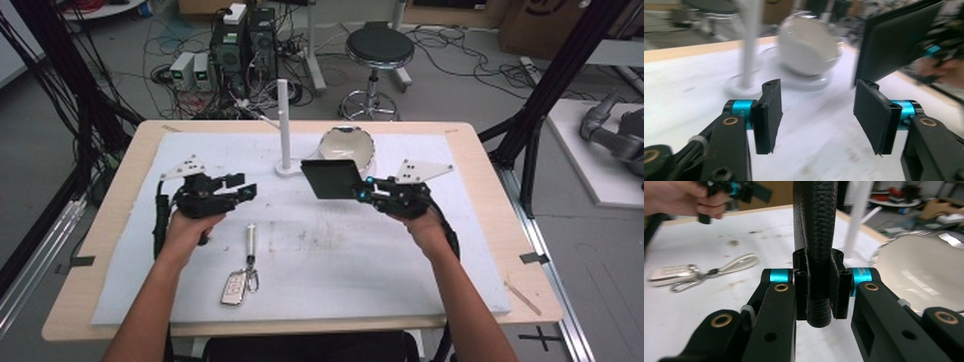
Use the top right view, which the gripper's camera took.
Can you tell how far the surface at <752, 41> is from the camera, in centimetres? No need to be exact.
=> approx. 22 cm
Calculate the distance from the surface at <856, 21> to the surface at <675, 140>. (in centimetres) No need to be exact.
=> approx. 387 cm
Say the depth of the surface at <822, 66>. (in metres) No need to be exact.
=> approx. 0.31 m
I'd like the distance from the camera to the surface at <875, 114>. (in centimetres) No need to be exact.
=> approx. 8 cm
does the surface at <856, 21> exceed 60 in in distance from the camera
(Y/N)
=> Y
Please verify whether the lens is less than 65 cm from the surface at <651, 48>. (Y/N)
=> N
